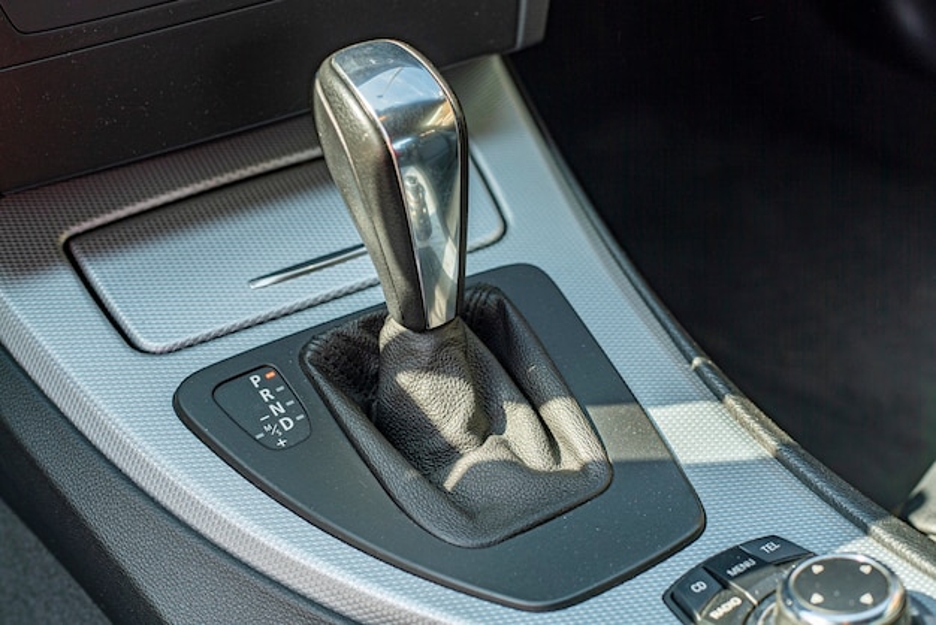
Q: Does a 10 cm opening suffice to grasp the polished metal shift lever at (399, 172) across its width?
A: yes
Q: Compute the depth of the polished metal shift lever at (399, 172) in camera coordinates. (Unit: centimeters)
A: 68.0 cm
Q: What is the maximum extent of the polished metal shift lever at (399, 172) (centimeters)?
A: 10.5 cm
